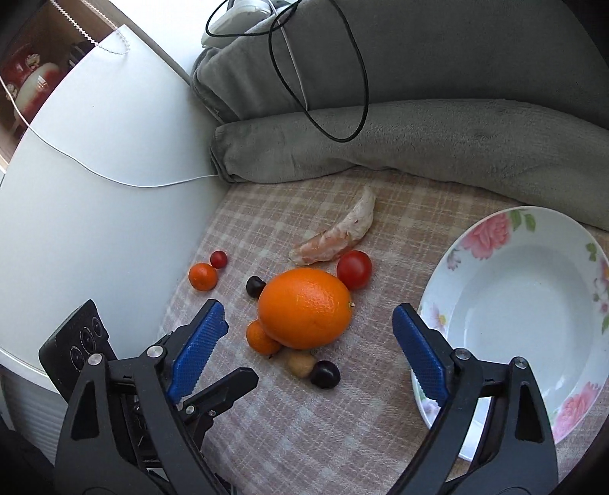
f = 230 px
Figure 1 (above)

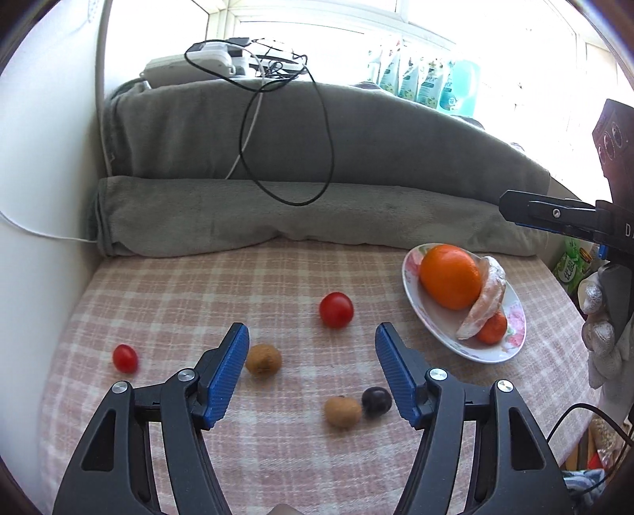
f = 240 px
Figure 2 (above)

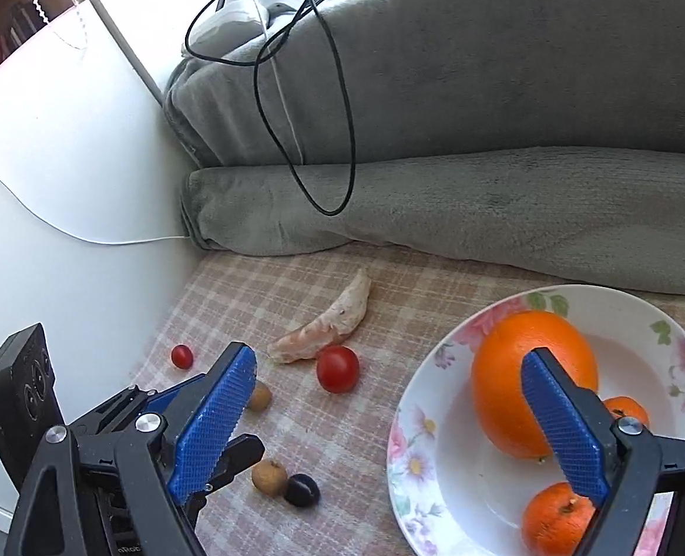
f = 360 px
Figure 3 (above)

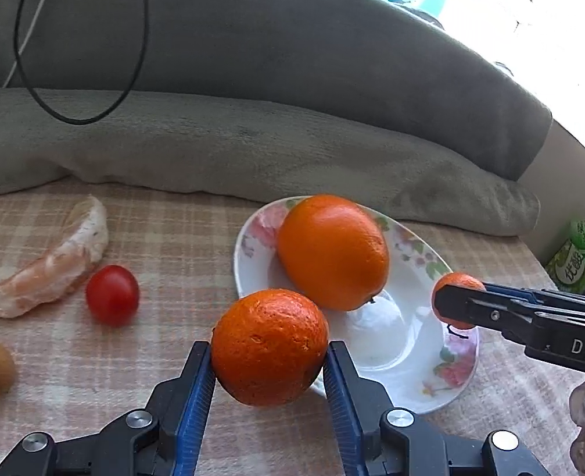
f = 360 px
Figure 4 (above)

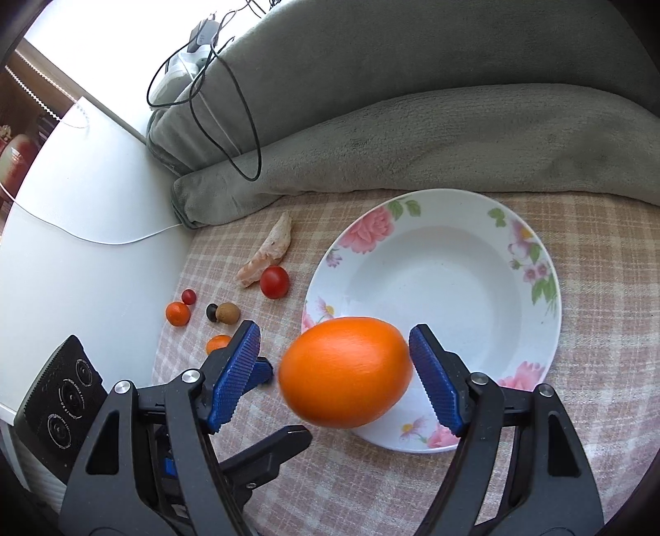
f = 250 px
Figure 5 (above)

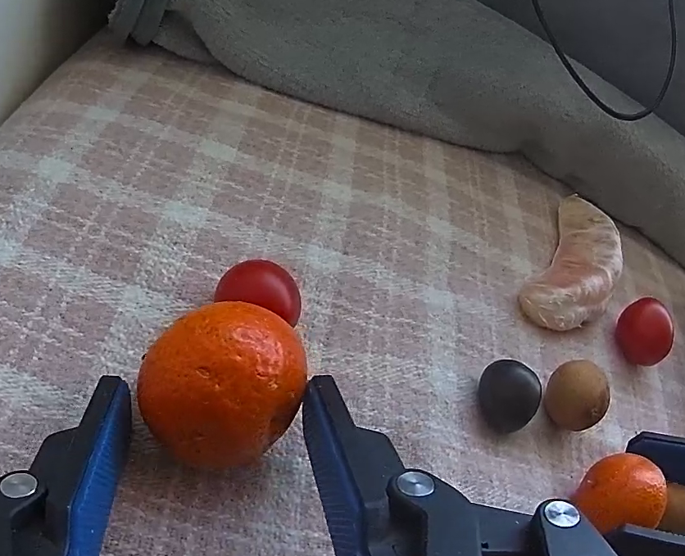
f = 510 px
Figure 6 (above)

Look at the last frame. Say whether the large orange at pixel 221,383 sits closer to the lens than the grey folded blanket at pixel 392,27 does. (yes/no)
yes
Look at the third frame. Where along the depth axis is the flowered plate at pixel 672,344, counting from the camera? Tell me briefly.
Roughly 13.0 cm from the viewpoint.
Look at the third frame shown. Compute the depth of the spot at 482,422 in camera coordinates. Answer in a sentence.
The spot at 482,422 sits about 15.6 cm away.
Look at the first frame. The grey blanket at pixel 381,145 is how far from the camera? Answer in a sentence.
That's 20.1 cm.
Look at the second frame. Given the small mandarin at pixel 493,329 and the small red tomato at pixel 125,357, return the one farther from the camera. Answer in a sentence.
It's the small mandarin.
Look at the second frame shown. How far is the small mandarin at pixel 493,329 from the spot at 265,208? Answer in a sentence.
It comes to 28.8 cm.
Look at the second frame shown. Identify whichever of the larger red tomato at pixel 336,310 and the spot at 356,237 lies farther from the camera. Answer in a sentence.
That's the spot at 356,237.
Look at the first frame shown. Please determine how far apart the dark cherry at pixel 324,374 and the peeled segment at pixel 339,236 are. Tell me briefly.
Just about 12.0 cm.
